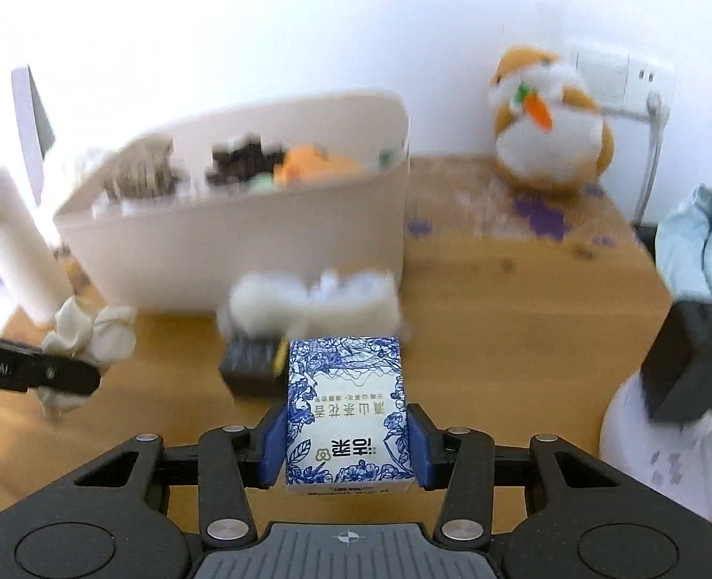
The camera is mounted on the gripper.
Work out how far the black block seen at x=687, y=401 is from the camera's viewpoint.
15.2 centimetres
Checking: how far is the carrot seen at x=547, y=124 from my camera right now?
34.1 centimetres
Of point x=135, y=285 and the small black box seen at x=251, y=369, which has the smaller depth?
the small black box seen at x=251, y=369
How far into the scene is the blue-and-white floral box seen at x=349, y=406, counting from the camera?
12.4 centimetres
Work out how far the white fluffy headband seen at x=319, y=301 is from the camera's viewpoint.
22.9 centimetres
